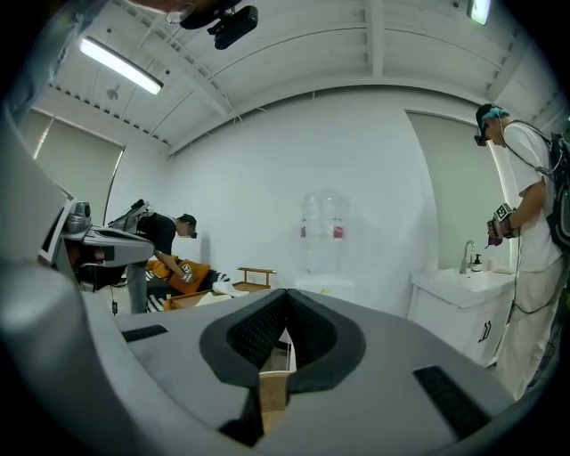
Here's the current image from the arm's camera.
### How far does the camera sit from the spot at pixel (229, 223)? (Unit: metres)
Roughly 1.416 metres from the viewpoint.

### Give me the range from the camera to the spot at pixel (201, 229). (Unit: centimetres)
Its depth is about 158.5 centimetres.

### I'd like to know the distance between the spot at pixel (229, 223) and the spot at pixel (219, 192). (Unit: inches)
About 18.1 inches apart.

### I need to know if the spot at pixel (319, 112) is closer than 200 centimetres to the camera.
Yes.

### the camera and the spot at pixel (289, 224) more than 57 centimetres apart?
Yes.

